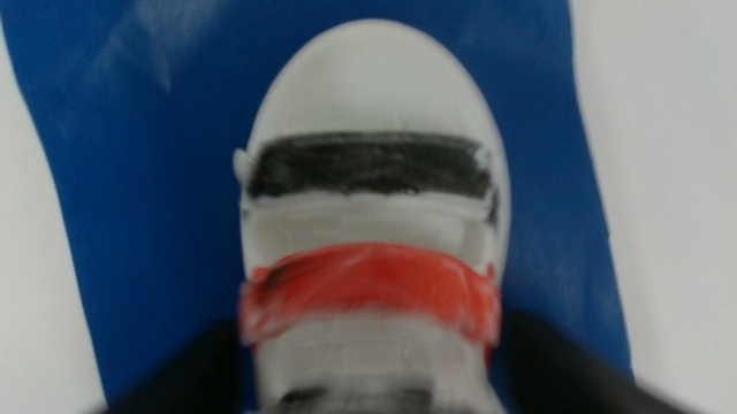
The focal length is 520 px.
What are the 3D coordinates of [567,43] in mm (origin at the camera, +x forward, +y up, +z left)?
(140, 44, -53)

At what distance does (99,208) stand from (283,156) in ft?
0.23

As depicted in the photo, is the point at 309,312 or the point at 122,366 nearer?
the point at 309,312

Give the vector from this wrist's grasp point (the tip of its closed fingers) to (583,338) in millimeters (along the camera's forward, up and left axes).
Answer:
(26, -5, -53)

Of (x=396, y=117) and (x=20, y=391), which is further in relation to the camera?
(x=20, y=391)

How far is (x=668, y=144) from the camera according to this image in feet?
0.46

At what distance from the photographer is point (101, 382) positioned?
14.5cm

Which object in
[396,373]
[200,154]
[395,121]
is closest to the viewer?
[396,373]

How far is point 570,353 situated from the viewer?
91 millimetres

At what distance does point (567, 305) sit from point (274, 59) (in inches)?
4.05

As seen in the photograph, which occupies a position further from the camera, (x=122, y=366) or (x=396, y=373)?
(x=122, y=366)

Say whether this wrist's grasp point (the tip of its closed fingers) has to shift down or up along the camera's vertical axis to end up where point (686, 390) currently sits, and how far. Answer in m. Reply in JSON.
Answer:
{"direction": "down", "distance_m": 0.020}

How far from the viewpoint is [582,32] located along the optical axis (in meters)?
0.14

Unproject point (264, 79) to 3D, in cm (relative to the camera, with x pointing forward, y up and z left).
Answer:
(13.7, 3.3, 2.7)

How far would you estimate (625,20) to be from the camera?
0.14 m

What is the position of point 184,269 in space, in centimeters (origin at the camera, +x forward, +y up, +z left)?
(14.2, -1.7, 5.0)

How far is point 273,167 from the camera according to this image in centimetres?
10.0

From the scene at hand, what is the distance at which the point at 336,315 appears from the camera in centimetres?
8.6

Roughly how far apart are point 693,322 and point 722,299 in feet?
0.03

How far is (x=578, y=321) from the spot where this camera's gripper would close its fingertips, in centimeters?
5.7

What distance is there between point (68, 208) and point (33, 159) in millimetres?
16

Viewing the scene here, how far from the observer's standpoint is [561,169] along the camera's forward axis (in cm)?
14.1

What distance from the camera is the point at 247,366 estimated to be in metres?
0.09

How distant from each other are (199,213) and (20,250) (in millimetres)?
51

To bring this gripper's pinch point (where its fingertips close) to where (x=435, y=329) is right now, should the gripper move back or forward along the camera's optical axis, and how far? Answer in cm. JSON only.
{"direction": "back", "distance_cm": 3.4}

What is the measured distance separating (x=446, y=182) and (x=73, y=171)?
10.2cm

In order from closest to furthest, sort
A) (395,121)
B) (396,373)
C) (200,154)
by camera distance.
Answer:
(396,373), (395,121), (200,154)
